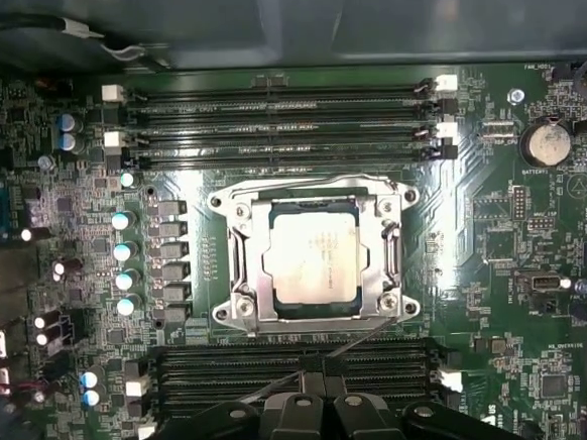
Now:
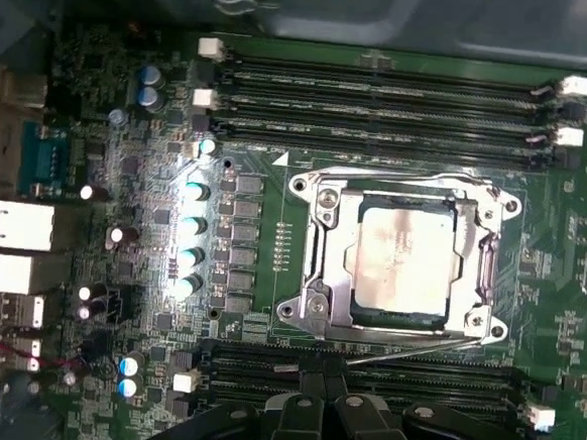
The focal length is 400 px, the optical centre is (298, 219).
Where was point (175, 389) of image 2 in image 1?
[129, 394]
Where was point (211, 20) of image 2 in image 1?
[113, 65]
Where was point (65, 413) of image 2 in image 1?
[43, 425]
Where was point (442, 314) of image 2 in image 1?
[356, 300]
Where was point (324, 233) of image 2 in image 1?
[242, 242]
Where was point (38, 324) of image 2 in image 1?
[3, 354]
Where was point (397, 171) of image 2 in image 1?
[302, 177]
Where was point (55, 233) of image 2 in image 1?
[2, 276]
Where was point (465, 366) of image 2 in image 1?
[386, 343]
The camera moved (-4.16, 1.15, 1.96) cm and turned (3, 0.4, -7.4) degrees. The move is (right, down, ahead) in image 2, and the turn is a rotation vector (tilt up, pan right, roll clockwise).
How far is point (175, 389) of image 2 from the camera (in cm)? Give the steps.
Same point in image 1: (129, 394)
Lens distortion: small
With the camera's turn undone = (129, 394) rotated by (-3, -0.4, 7.4) degrees = (99, 396)
Shift in x = 99 - 175 = -76 px
Pixels from centre = 99 - 298 = -199 px
Depth = (focal length · move right - pixels from centre · move ahead) / shift = (400 · (-4.16) - (-199) · 1.96) / (-76) = (-1664 - (-390.04)) / (-76) = -1273.96 / (-76) = 16.8 cm
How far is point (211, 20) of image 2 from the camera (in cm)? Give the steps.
Same point in image 1: (113, 65)
Lens distortion: small
With the camera's turn undone = (113, 65) rotated by (-3, -0.4, 7.4) degrees = (133, 66)
Shift in x = 133 - 211 = -78 px
Pixels from centre = 133 - 298 = -165 px
Depth = (focal length · move right - pixels from centre · move ahead) / shift = (400 · (-4.16) - (-165) · 1.96) / (-78) = (-1664 - (-323.4)) / (-78) = -1340.6 / (-78) = 17.2 cm
